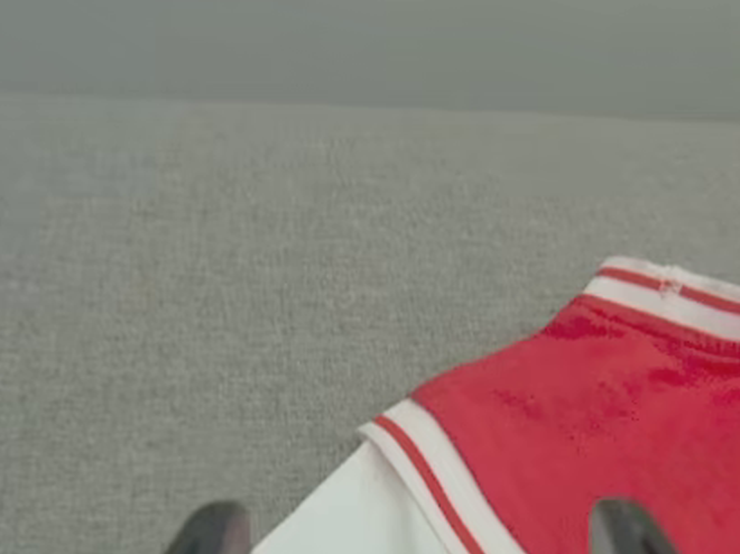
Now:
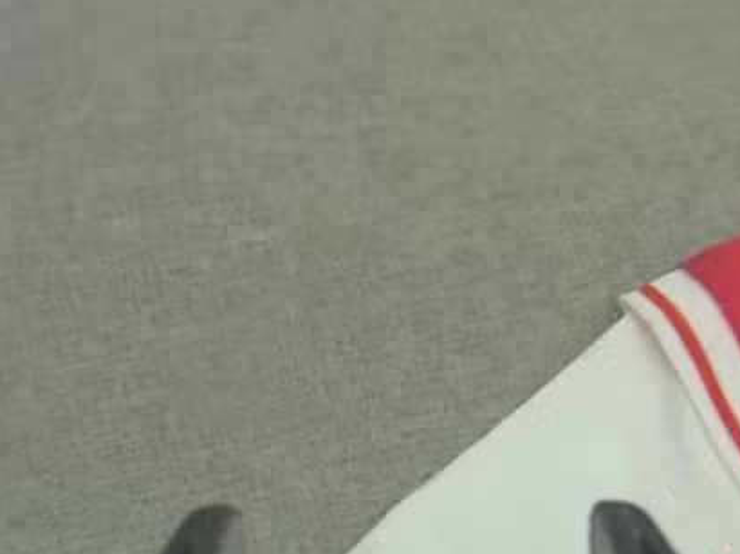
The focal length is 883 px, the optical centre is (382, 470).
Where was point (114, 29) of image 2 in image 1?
[282, 157]
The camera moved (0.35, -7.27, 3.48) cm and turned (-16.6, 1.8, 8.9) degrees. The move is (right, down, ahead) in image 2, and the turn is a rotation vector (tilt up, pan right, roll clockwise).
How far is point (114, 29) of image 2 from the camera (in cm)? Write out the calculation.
In image 1: (282, 157)
Lens distortion: small
Corrected for the turn = (282, 157) rotated by (16.6, -1.8, -8.9) degrees = (157, -149)
Parallax in y = -149 - 29 = -178 px
Pixels from centre = -149 - 470 = -619 px
Depth = (focal length × move down - pixels from centre × move ahead) / parallax = (883 × (-7.27) - (-619) × 3.48) / (-178) = (-6419.41 - (-2154.12)) / (-178) = -4265.29 / (-178) = 24.0 cm
